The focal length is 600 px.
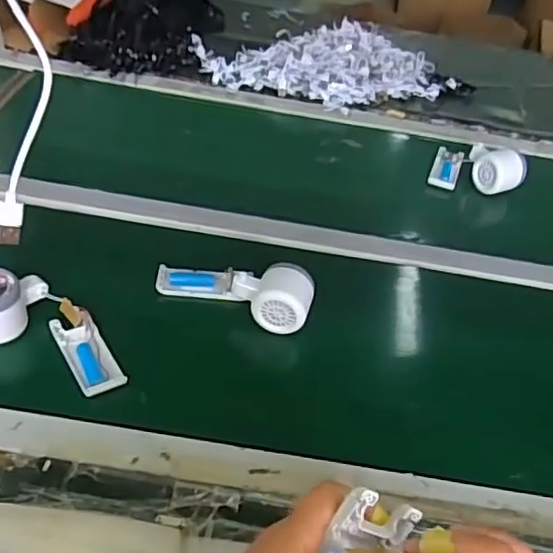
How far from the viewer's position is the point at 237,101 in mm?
1020

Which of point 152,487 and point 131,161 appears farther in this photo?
point 131,161

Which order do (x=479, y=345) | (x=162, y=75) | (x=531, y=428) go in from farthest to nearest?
(x=162, y=75) → (x=479, y=345) → (x=531, y=428)

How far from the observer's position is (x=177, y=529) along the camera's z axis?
1.474ft

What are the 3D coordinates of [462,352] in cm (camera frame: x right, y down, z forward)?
(23.0, 9.5, 73.5)

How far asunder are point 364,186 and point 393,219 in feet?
0.212

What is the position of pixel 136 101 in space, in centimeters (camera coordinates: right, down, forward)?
(-22.1, -27.2, 99.0)

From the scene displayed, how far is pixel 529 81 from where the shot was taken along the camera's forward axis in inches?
47.30

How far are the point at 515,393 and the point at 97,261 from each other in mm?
573

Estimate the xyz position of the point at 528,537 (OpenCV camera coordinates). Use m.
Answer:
(0.209, 0.216, 0.476)

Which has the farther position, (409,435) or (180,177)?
(180,177)

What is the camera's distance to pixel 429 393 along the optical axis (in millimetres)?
757

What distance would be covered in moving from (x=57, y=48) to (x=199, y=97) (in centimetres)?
25.0

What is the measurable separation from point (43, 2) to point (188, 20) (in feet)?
0.841

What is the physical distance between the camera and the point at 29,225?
2.624ft

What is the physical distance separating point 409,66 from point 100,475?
0.930m

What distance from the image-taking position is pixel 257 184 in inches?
35.19

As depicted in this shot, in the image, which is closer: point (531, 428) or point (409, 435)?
point (531, 428)

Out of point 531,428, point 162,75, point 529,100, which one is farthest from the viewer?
point 529,100

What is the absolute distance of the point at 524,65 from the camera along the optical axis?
4.094 feet

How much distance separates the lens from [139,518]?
454 mm

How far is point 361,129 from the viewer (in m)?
0.983

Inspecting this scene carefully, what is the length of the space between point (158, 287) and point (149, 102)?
1.473ft
